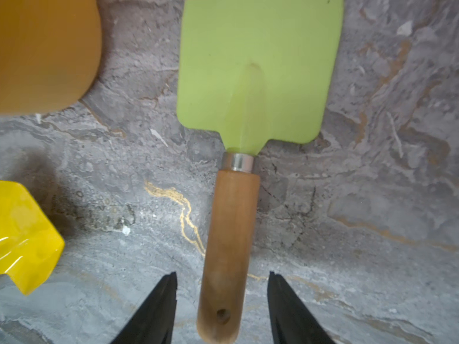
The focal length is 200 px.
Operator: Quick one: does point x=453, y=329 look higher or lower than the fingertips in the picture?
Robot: In the picture, point x=453, y=329 appears lower than the fingertips.
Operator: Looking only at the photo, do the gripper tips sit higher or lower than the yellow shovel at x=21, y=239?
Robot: In the photo, the gripper tips appear lower than the yellow shovel at x=21, y=239.
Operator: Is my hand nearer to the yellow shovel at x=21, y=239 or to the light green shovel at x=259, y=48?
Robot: The light green shovel sits closer.
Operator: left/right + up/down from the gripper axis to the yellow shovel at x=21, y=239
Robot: It's 15.7 cm left and 2.3 cm down.
